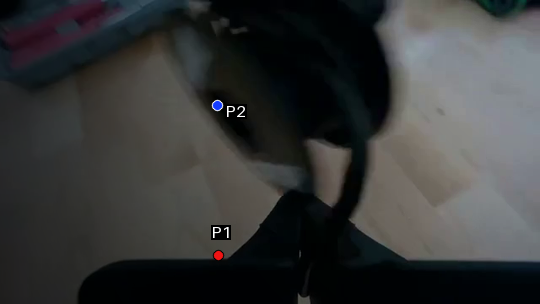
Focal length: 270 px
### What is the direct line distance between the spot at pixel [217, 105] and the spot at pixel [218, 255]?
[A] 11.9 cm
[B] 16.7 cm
[A]

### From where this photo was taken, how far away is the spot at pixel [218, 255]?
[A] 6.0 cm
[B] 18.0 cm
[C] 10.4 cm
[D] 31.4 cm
[B]

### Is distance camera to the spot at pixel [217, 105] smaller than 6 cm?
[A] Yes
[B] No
[B]

